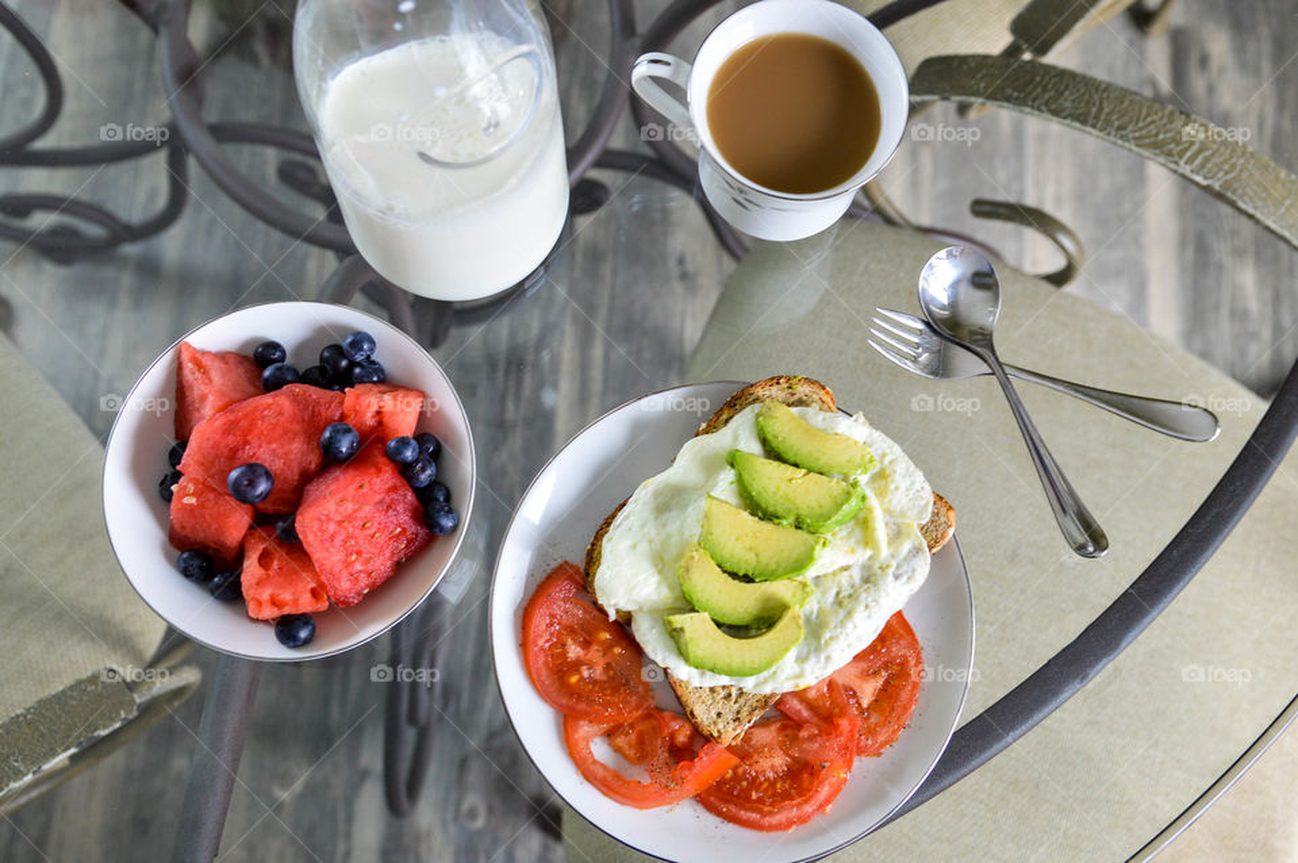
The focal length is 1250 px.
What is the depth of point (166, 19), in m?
0.578
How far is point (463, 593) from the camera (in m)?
0.550
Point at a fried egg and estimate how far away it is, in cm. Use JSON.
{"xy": [834, 578], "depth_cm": 47.4}
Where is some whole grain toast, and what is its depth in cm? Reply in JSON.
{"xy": [736, 700], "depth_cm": 48.9}
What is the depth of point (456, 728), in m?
0.546
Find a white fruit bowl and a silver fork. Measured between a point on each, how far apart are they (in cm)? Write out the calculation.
White fruit bowl: at (150, 464), depth ≈ 48.4 cm
Silver fork: at (964, 363), depth ≈ 54.9 cm
Difference in the image plane ≈ 33.5 cm
Depth difference = 54.9 - 48.4 = 6.5 cm
Distance = √(difference in the image plane² + depth difference²) = √(33.5² + 6.5²) = 34.1 cm
